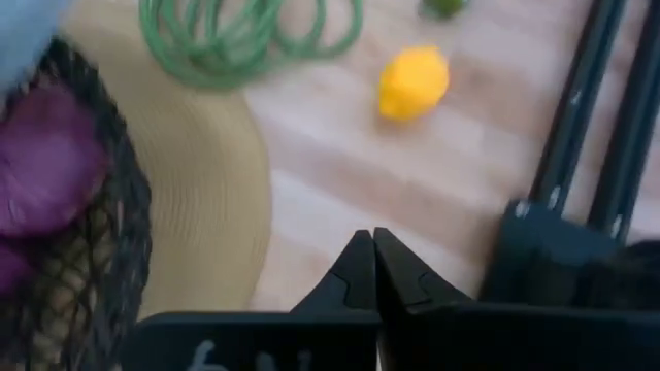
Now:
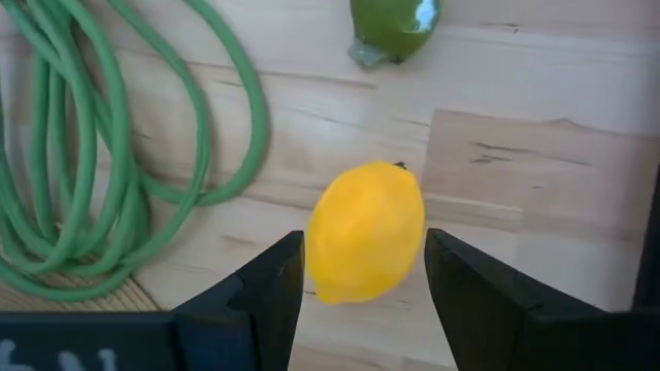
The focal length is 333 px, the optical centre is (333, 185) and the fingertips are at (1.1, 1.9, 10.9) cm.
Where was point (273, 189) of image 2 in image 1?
[353, 61]
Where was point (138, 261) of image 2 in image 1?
[251, 73]
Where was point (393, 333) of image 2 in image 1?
[405, 160]
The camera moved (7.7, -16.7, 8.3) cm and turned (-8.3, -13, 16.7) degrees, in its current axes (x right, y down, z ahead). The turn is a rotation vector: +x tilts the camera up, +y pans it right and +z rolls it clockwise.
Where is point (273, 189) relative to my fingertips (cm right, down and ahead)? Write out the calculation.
Same point in image 1: (353, 61)
Lens distortion: small
Corrected for the turn = (353, 61) rotated by (8.3, 13, -16.7) degrees = (386, -14)
Disparity in y = -14 - 189 = -203 px
Pixels from centre = -14 - 185 = -199 px
Depth = (focal length · move down - pixels from centre · move ahead) / disparity = (333 · (-16.7) - (-199) · 8.3) / (-203) = (-5561.1 - (-1651.7)) / (-203) = -3909.4 / (-203) = 19.3 cm
Right of the camera = (x - centre x) · depth / focal length = (273 - 333) · 19.3 / 333 = -3.5 cm
Down from the camera = (y - centre y) · depth / focal length = (189 - 185) · 19.3 / 333 = 0.2 cm
Offset = (right, down, depth) - fingertips = (-3.5, 0.2, 19.3) - (1.1, 1.9, 10.9) = (-4.6, -1.7, 8.4) cm
Would closing now pinch that exact spot? no
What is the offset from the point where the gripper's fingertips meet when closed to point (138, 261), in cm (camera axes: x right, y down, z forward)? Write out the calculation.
Same point in image 1: (251, 73)
Lens distortion: small
Corrected for the turn = (251, 73) rotated by (8.3, 13, -16.7) degrees = (289, 41)
Disparity in y = 41 - 261 = -220 px
Pixels from centre = 41 - 185 = -144 px
Depth = (focal length · move down - pixels from centre · move ahead) / disparity = (333 · (-16.7) - (-144) · 8.3) / (-220) = (-5561.1 - (-1195.2)) / (-220) = -4365.9 / (-220) = 19.8 cm
Right of the camera ≈ -11.8 cm
Down from the camera ≈ 4.5 cm
Offset = (right, down, depth) - fingertips = (-11.8, 4.5, 19.8) - (1.1, 1.9, 10.9) = (-12.9, 2.6, 8.9) cm
Would closing now pinch that exact spot? no
